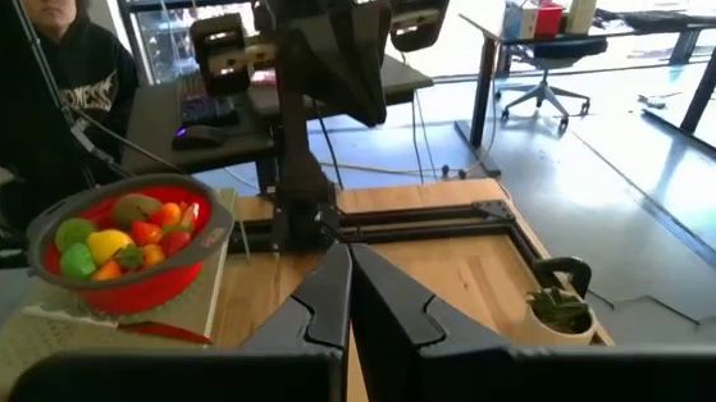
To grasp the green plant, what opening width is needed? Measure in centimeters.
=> 4.8 centimetres
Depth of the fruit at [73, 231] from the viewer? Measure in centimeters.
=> 45.3 centimetres
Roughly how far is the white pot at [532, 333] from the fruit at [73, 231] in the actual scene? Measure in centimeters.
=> 55.9 centimetres
